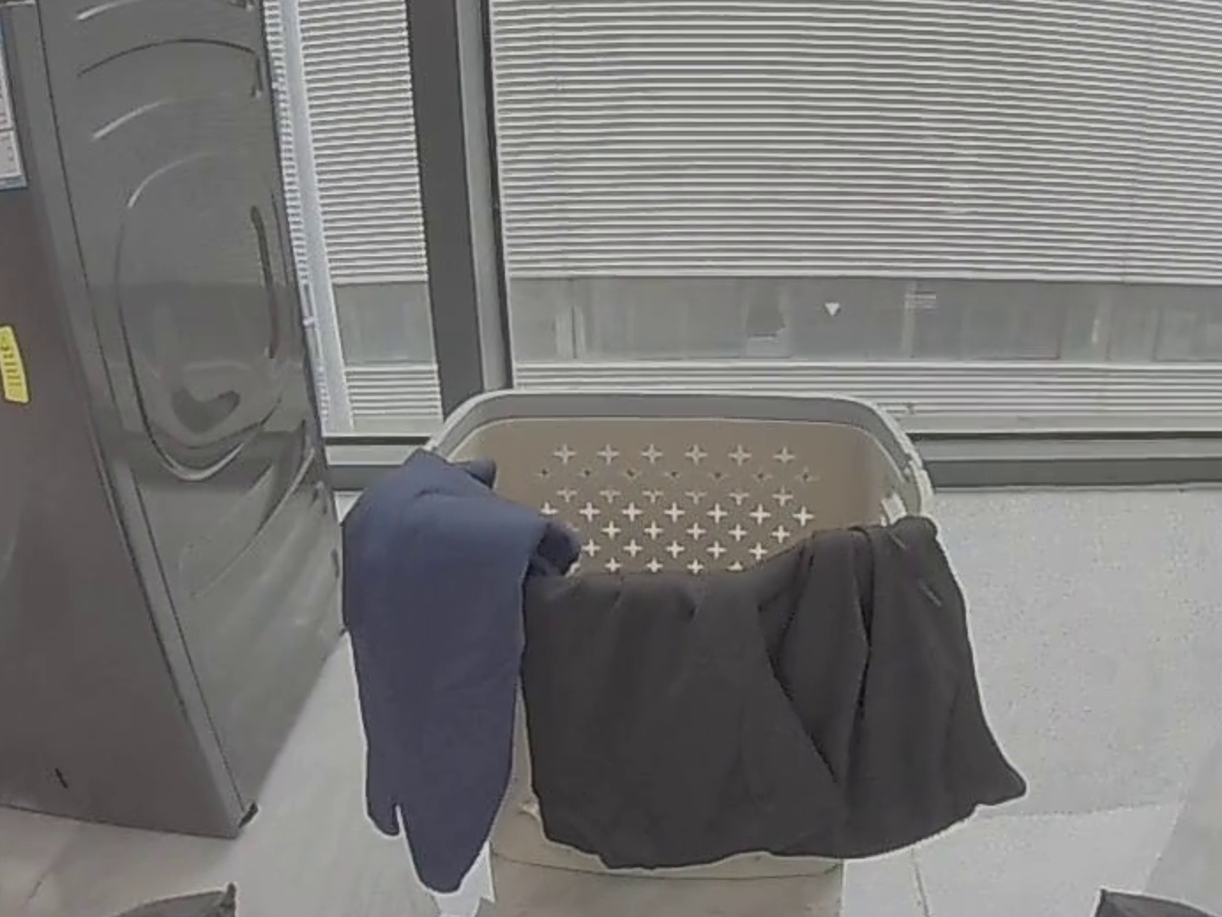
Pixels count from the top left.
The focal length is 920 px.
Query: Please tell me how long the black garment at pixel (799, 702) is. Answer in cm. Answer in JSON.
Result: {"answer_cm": 30.7}
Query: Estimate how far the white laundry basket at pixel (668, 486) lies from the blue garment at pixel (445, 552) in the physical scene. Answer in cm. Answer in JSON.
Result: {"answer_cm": 31.1}
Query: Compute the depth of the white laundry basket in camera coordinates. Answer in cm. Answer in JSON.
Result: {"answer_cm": 84.6}
